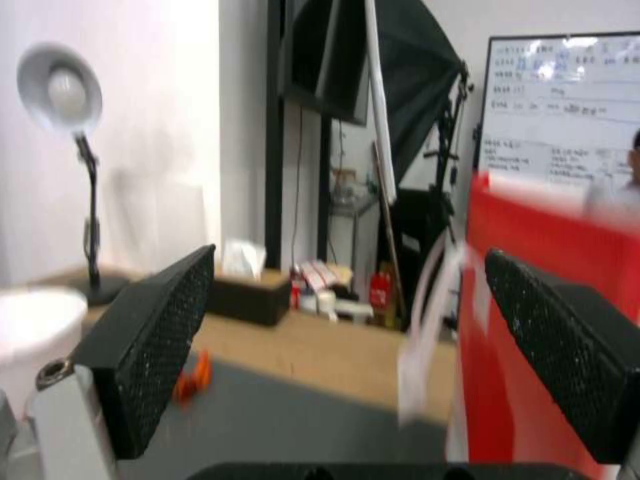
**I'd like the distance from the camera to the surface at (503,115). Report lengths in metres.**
2.241 m

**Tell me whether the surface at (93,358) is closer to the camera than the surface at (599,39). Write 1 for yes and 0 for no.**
1

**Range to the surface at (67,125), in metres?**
0.595 m

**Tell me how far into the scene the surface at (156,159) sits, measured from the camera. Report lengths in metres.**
0.863 m

